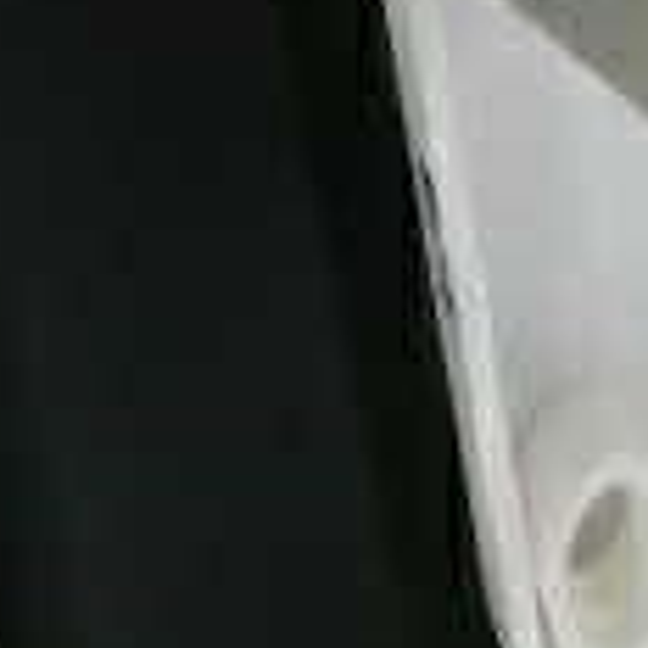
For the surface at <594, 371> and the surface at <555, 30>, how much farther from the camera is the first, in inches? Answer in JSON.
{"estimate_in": 4.5}
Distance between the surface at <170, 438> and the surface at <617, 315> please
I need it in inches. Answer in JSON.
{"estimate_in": 4.5}
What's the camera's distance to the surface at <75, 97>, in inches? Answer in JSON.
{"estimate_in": 8.0}
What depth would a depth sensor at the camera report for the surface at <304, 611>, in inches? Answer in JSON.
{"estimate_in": 9.2}
